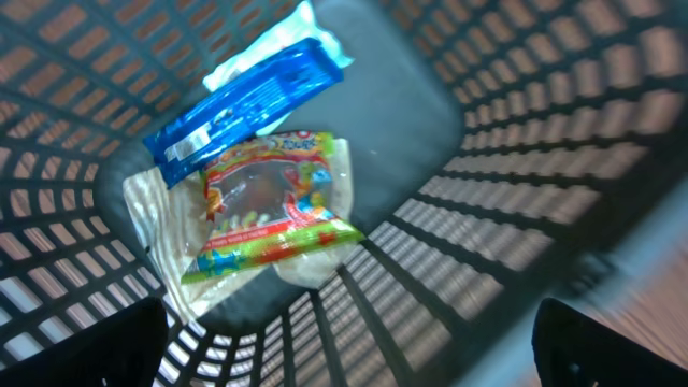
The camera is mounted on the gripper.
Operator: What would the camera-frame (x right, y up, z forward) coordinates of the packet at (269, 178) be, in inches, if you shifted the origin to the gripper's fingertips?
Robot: (-2.9, 1.9, 9.5)
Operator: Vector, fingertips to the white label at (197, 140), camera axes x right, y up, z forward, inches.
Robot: (-5.6, 3.4, 9.4)
